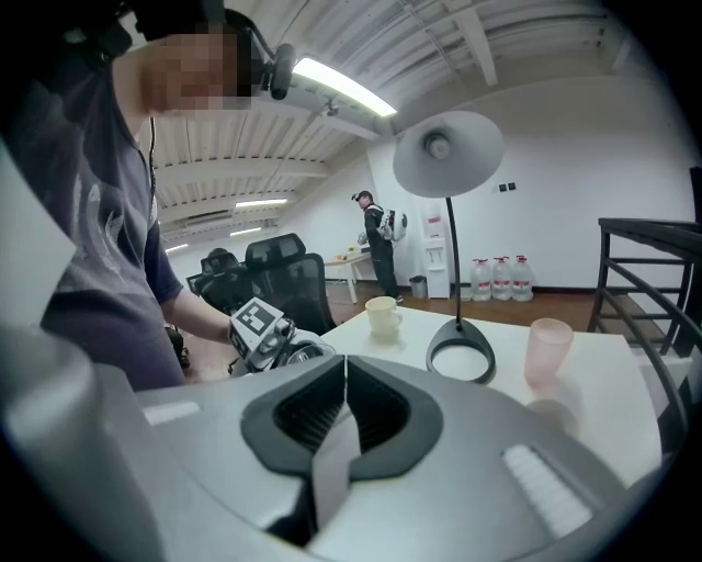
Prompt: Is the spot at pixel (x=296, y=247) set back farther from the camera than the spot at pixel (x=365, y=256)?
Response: No

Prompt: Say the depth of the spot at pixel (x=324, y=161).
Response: Its depth is about 3.42 m.

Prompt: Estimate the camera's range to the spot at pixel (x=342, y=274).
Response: Its depth is about 4.26 m.

